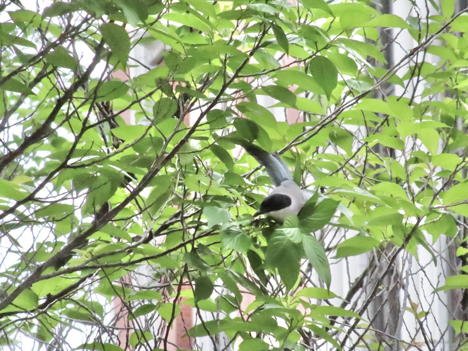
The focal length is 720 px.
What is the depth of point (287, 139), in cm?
126.9
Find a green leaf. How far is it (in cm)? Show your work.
Pixel: (283, 258)
Endpoints: (275, 233), (293, 285)
Size in the image = √((293 − 275)² + (285 − 233)²) = 55 px
Actual size ≈ 7.1 cm
Distance from the camera = focal length × actual size ÷ size in the image = 720 × 7.1 ÷ 55 = 92.9 cm
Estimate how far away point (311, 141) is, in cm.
131.9
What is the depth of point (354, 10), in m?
1.026
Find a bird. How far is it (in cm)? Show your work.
Pixel: (282, 183)
Endpoints: (255, 145), (288, 215)
Size in the image = √((288 − 255)² + (215 − 145)²) = 77 px
Actual size ≈ 11.1 cm
Distance from the camera = focal length × actual size ÷ size in the image = 720 × 11.1 ÷ 77 = 103.8 cm
